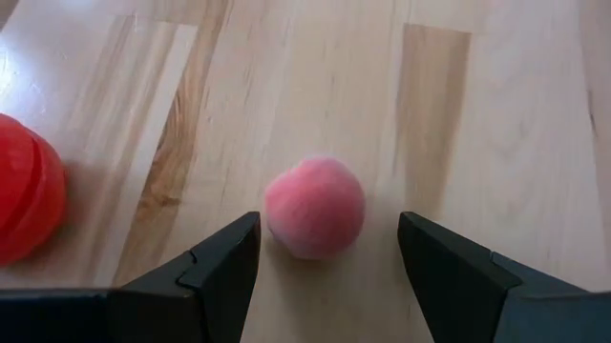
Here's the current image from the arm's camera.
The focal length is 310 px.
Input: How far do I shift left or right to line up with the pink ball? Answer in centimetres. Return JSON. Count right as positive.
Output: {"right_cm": -0.9}
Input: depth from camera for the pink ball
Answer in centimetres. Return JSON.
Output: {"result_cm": 10.3}
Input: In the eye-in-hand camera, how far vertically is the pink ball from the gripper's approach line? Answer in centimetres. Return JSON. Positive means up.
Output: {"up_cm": 1.0}
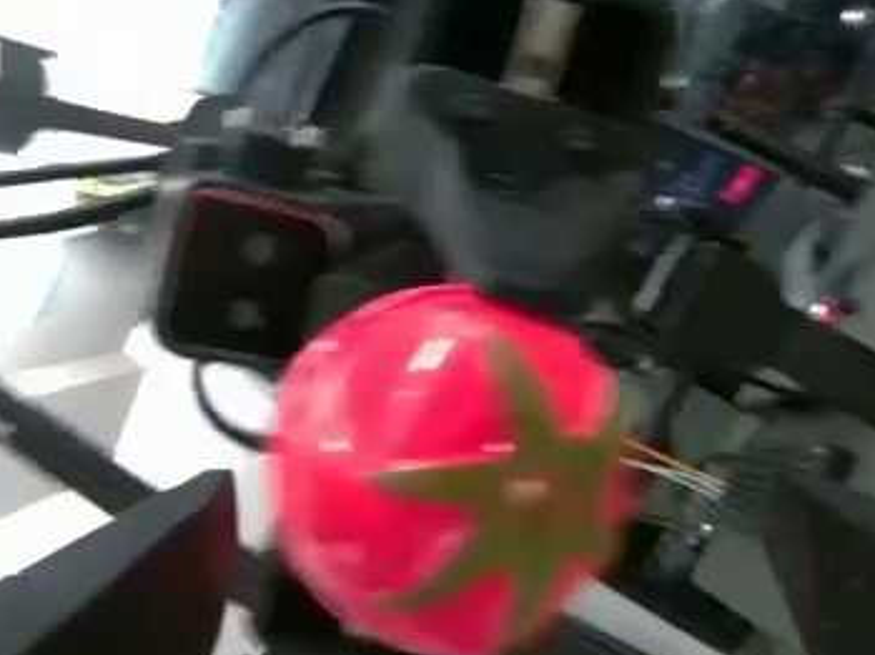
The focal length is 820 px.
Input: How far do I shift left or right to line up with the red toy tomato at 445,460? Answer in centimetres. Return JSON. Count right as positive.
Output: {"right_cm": -0.9}
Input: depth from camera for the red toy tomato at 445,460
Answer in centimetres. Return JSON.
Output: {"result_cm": 10.2}
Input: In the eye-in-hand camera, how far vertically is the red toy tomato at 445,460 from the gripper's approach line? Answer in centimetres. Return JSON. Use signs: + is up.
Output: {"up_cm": 0.8}
